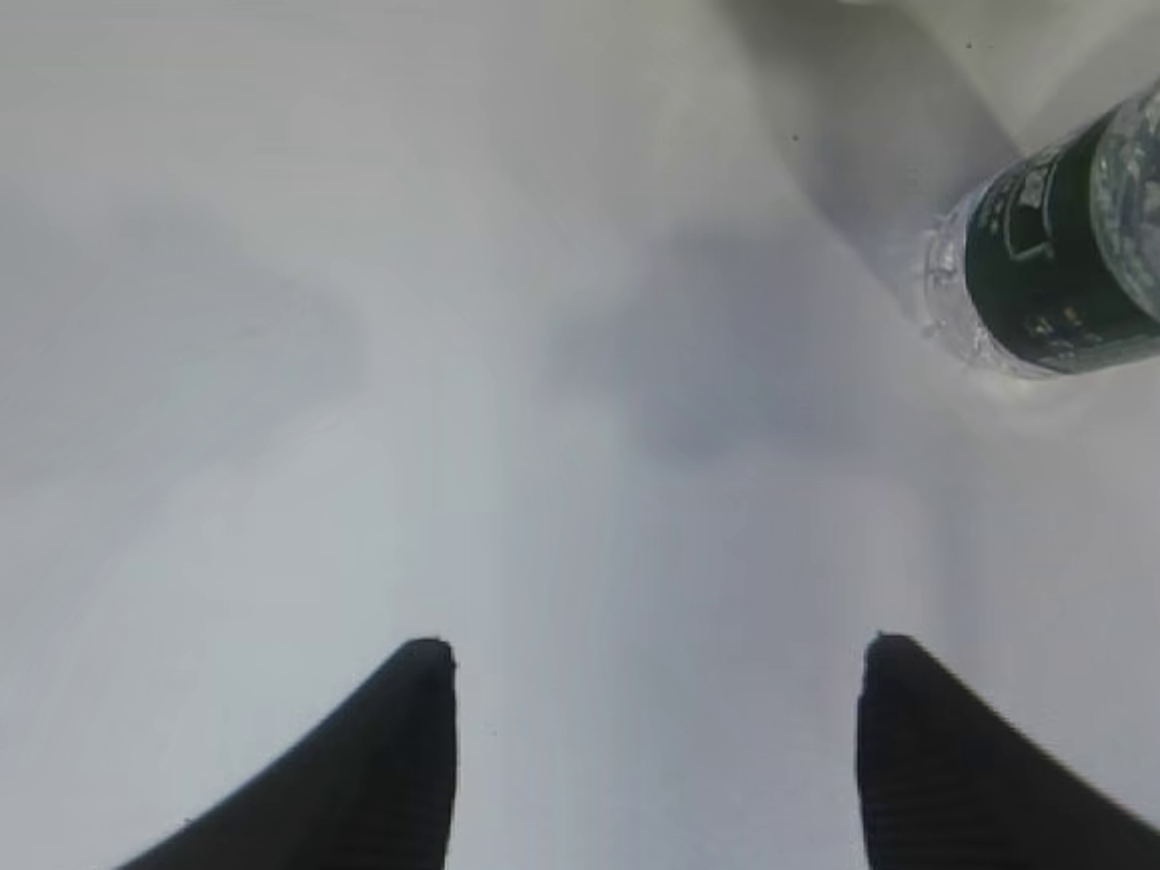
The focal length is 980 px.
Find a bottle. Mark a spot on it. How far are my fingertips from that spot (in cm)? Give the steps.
Where the fingertips would meet: pixel (660, 708), depth: about 12.0 cm
Bottle: pixel (1124, 245), depth: about 19.4 cm
Forward = object depth - fingertip depth = 19.4 - 12.0 = 7.4 cm
Right of the fingertips: about 9.2 cm
Down from the fingertips: about -7.1 cm
Total distance = sqrt(forward^2 + right^2 + down^2) = sqrt(7.4^2 + 9.2^2 + (-7.1)^2) = 13.8 cm
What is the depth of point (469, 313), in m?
0.252
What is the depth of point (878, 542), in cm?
27.1
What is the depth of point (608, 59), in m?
0.260
